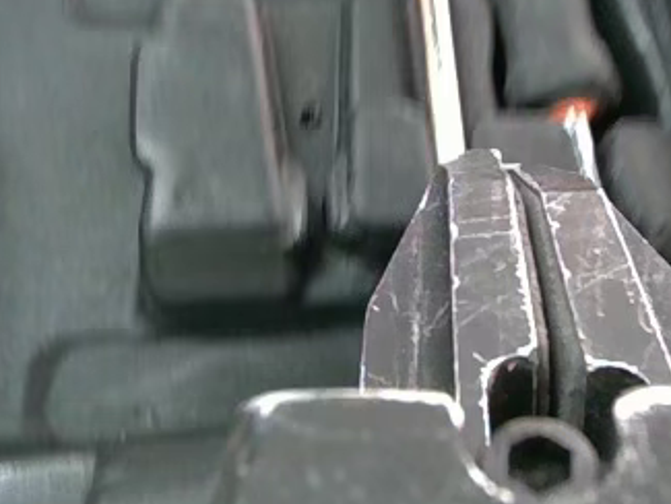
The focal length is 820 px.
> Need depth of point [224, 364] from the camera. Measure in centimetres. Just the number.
12.2
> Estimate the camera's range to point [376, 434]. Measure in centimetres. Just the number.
5.3
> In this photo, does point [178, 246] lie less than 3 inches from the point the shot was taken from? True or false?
false
